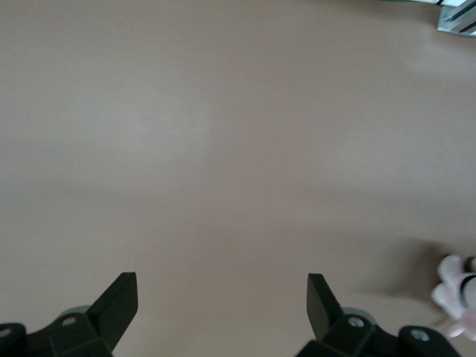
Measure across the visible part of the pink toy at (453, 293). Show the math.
Real size ≈ 15.0 cm
Endpoints: (453, 255), (453, 336)
Apparent size = 336 - 255 = 81 px
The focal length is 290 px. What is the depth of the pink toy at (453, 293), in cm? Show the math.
Depth = focal length * real size / apparent size = 290 * 15.0 / 81 = 53.7 cm
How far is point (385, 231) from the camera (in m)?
0.540
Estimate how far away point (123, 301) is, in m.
0.134
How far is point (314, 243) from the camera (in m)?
0.549
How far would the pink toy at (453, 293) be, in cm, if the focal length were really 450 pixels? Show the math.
Depth = focal length * real size / apparent size = 450 * 15.0 / 81 = 83.3 cm
